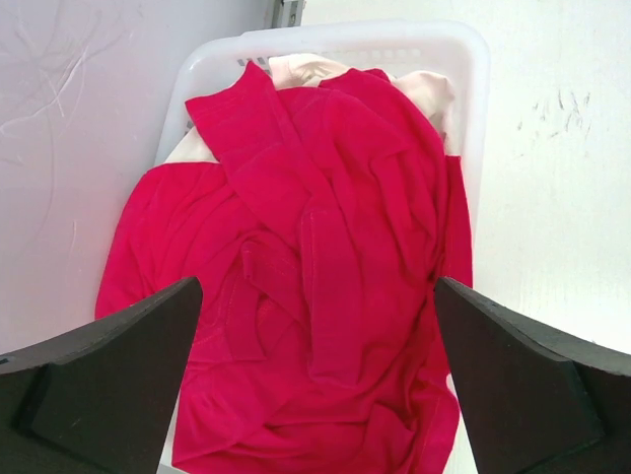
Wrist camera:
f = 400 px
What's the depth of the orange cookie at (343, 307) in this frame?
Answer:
There isn't an orange cookie in this view.
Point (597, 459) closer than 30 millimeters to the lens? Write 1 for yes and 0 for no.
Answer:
0
